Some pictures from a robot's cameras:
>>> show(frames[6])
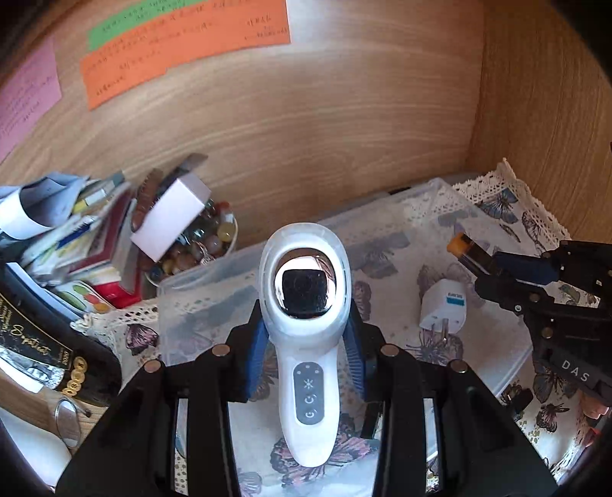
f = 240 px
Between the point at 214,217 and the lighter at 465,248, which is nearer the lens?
lighter at 465,248
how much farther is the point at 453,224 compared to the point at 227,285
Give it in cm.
5.4
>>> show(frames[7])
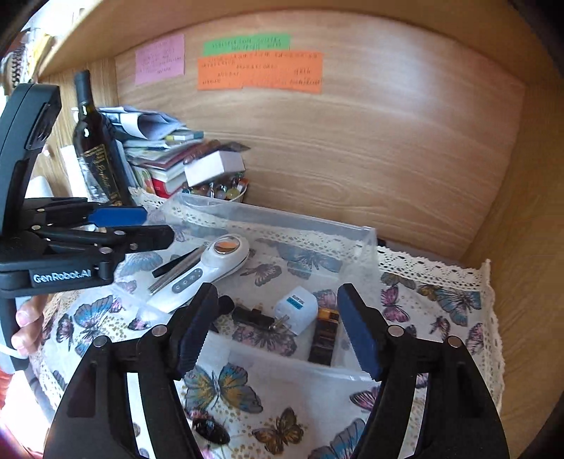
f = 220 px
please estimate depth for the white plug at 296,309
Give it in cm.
18.7
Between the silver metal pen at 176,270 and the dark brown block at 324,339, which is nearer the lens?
dark brown block
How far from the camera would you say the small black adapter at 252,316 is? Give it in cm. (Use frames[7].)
21.7
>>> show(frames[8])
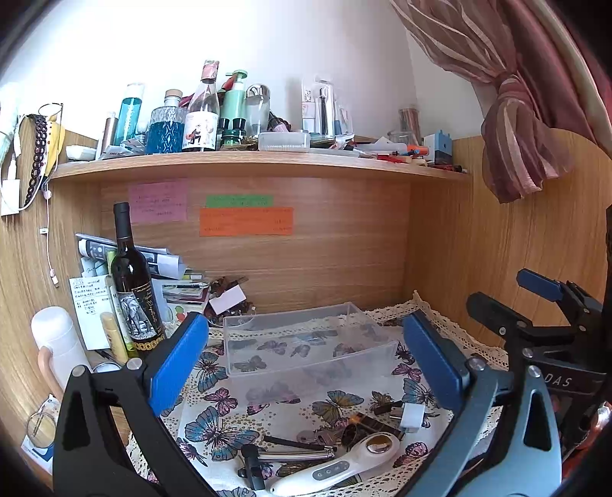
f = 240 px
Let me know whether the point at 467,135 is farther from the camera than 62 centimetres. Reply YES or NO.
NO
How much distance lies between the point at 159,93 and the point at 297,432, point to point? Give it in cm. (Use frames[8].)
70.9
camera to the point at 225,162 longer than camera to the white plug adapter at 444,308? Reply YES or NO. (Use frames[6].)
YES
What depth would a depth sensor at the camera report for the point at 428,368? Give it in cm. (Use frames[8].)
7.8
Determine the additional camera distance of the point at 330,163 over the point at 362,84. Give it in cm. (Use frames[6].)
6.1
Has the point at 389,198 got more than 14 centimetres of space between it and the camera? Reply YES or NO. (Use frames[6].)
YES
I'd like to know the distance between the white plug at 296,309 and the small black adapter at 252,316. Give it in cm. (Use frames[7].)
5.6
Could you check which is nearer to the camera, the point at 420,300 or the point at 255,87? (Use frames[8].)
point at 255,87
